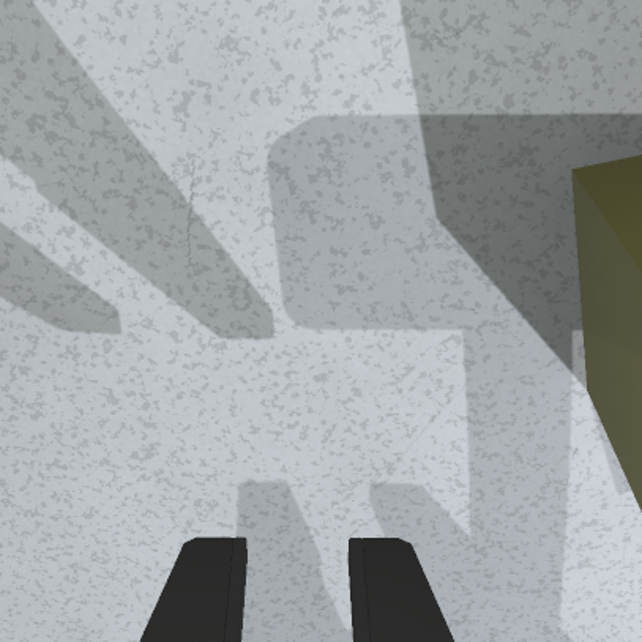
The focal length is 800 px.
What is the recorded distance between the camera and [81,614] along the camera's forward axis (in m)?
0.170

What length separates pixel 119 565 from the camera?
16.1 centimetres

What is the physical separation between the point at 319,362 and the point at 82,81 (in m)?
0.057

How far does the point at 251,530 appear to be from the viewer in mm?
155

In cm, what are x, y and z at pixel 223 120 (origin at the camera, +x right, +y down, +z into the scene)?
(-1.4, -2.8, 11.1)

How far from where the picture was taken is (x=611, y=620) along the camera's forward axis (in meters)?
0.168

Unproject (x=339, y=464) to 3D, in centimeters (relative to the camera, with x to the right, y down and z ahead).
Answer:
(0.3, 2.6, 14.6)

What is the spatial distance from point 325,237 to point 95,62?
0.134 ft

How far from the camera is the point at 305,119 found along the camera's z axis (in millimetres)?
111

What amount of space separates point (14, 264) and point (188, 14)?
0.158 ft

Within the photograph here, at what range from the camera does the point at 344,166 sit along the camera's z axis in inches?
4.51

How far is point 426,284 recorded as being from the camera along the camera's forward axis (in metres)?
0.125

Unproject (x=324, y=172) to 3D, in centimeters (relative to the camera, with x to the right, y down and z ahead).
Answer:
(0.0, -2.1, 11.5)

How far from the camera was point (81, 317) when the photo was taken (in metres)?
0.129

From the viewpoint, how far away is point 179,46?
0.346 feet
